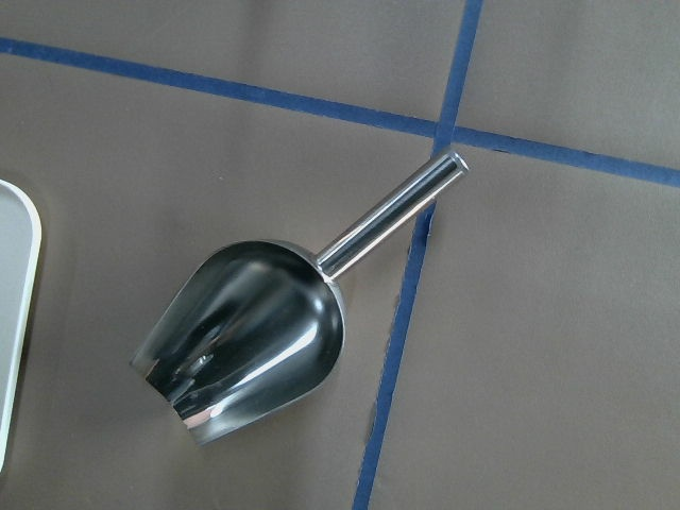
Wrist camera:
Check whether the distance from the camera to pixel [66, 423] exceeds 20 centimetres.
yep
Report the depth value at the metal scoop at [243, 339]. (in cm)
Its depth is about 29.4 centimetres.
Give me the depth of pixel [196, 288]. (in cm)
29.0 centimetres, roughly.
Along the viewing direction, how far away is pixel [86, 276] in cm?
Somewhere near 32.6 centimetres.
How far into the scene is pixel [328, 43], counting from the camera in cm?
30.6 centimetres.
Based on this photo, what's the distance between pixel [633, 442] and the metal scoop at [243, 339] in cm?
roughly 25.2 centimetres
